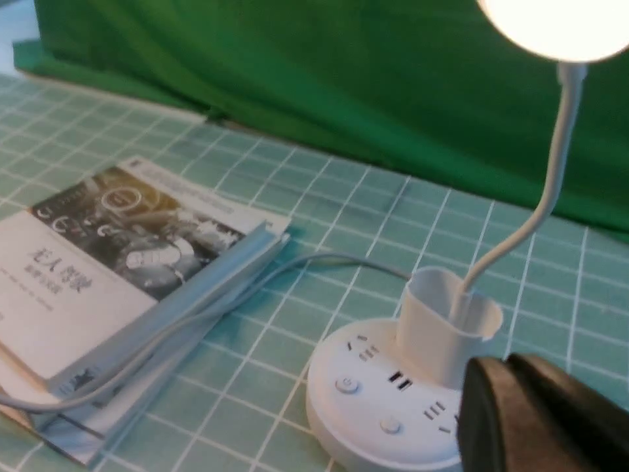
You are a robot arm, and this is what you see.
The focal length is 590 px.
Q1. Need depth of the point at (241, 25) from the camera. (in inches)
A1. It's about 26.9 in away.

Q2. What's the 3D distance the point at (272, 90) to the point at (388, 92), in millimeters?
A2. Around 136 mm.

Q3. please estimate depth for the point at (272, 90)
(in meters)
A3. Roughly 0.693 m from the viewpoint.

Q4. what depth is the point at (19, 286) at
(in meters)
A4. The point at (19, 286) sits about 0.456 m away.

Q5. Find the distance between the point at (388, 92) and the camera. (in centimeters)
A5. Maybe 65.7 cm.

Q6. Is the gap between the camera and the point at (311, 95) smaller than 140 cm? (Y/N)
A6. Y.

